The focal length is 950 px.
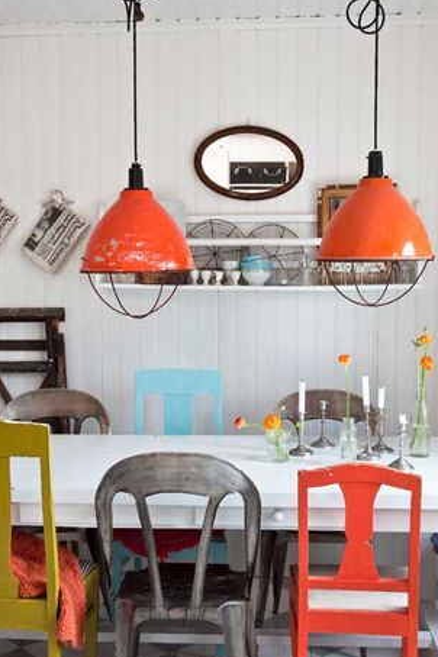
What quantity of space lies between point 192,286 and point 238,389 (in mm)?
594

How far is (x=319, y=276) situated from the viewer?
4.36 m

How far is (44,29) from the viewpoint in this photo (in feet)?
14.5

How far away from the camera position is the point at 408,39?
4361 mm

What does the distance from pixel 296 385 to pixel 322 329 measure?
0.29 meters

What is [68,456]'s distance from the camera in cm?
357

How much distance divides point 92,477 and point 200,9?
2.20 metres

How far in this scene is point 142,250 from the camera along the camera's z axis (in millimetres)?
3071

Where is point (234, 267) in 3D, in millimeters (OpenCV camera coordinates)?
(69, -275, 4287)

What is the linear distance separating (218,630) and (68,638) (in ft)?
2.11

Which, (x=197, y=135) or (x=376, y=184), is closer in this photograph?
(x=376, y=184)

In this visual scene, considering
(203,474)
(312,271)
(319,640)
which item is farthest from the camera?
(312,271)

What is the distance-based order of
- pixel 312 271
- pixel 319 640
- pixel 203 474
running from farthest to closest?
pixel 312 271 > pixel 319 640 > pixel 203 474

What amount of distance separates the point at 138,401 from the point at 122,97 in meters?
1.44

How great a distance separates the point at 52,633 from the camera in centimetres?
282

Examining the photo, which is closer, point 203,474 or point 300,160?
point 203,474

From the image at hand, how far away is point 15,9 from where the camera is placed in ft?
13.7

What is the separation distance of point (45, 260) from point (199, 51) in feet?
3.97

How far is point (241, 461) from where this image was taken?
3.46 metres

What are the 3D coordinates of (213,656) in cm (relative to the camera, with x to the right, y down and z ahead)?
(-2, 124, 354)

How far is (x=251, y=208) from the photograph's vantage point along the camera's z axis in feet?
14.6

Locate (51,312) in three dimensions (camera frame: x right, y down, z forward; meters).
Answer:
(-0.79, -0.08, 4.47)

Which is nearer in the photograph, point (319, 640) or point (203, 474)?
point (203, 474)
